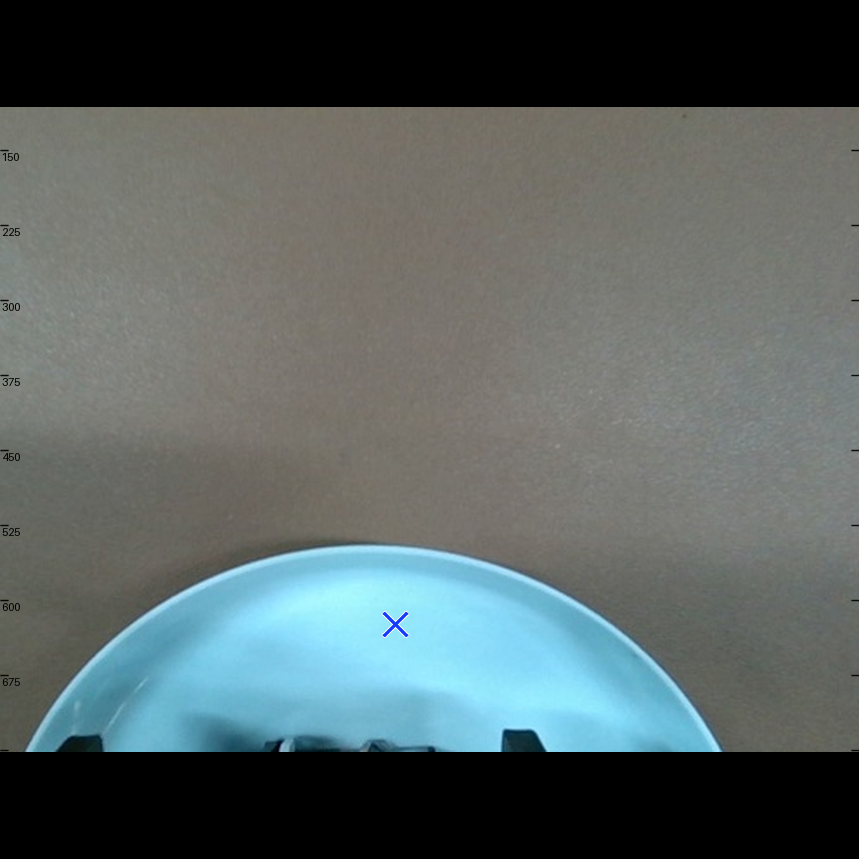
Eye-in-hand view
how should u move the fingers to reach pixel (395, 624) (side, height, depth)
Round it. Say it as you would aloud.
One inch to the right, then one inch up, then zero inches forward.
